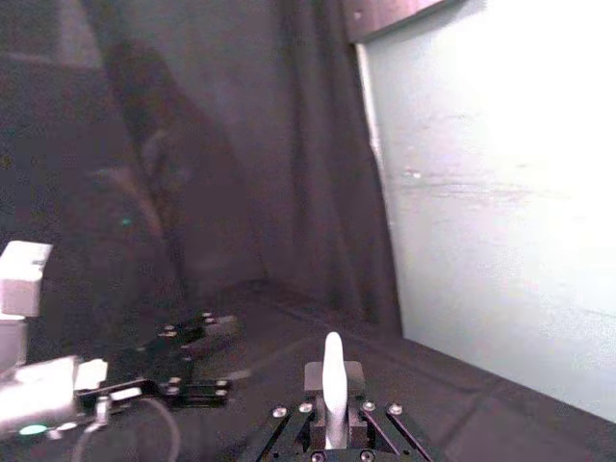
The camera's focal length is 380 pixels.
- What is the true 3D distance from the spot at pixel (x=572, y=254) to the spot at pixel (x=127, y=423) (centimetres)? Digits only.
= 70.8
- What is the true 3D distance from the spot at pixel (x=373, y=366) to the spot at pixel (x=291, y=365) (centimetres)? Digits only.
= 11.6
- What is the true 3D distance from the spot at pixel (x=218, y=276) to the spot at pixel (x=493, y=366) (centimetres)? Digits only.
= 63.5
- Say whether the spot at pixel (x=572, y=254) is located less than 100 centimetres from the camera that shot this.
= yep
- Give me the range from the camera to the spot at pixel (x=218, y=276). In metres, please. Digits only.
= 0.877
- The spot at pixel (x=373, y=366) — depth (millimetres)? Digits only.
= 489
